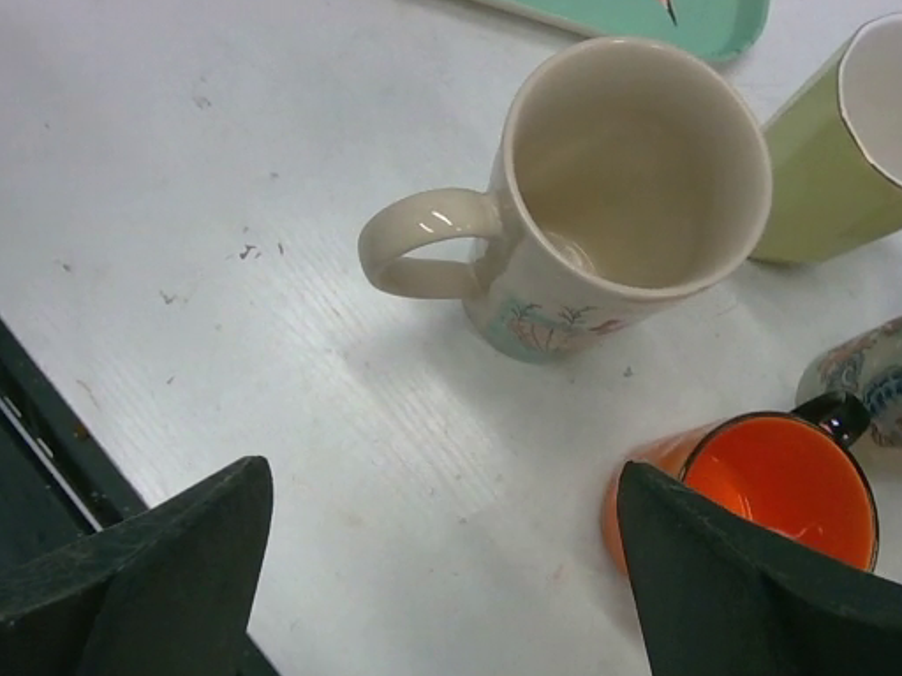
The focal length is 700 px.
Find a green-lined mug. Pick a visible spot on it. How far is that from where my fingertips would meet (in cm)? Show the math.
Where the fingertips would meet: pixel (444, 474), depth ~ 14.9 cm
Green-lined mug: pixel (897, 134), depth ~ 30.2 cm
Forward = object depth - fingertip depth = 30.2 - 14.9 = 15.3 cm
Right of the fingertips ~ 19.7 cm
Down from the fingertips ~ -13.0 cm
Distance = sqrt(forward**2 + right**2 + down**2) = sqrt(15.3**2 + 19.7**2 + (-13.0)**2) = 28.1 cm
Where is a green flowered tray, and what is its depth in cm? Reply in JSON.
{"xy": [702, 9], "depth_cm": 39.7}
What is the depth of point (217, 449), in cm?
32.1
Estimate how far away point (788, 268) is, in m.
0.381
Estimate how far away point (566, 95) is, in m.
0.241
